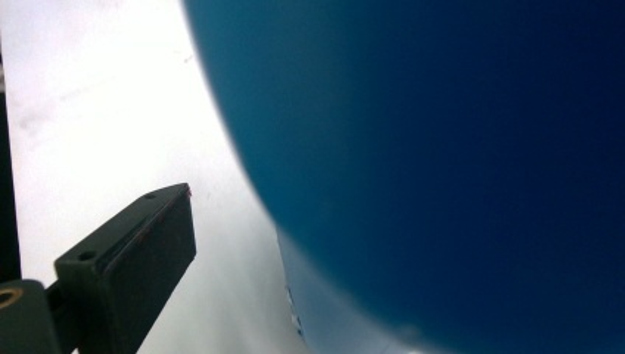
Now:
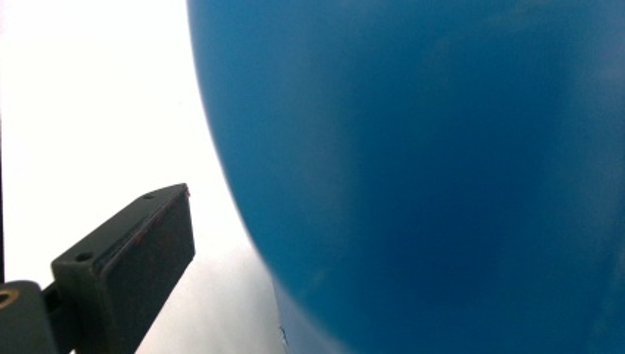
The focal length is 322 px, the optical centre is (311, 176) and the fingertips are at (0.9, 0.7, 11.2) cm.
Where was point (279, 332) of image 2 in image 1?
[286, 292]
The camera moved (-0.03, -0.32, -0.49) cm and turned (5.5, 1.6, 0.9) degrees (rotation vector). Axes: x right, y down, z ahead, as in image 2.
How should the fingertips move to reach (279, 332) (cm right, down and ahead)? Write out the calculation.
Match in image 1: (286, 292)
Lens distortion: small
With the camera's turn undone = (286, 292) rotated by (-5.5, -1.6, -0.9) degrees = (278, 329)
Parallax in y = 329 - 332 = -3 px, too small to triangulate
Estimated depth ≈ 15.4 cm
Right of the camera = (x - centre x) × depth / focal length = (279 - 311) × 15.4 / 322 = -1.5 cm
Down from the camera = (y - centre y) × depth / focal length = (332 - 176) × 15.4 / 322 = 7.5 cm
From the fingertips = (right, down, depth) - fingertips = (-1.5, 7.5, 15.4) - (0.9, 0.7, 11.2) = (-2.4, 6.8, 4.2) cm
Between the fingers? no
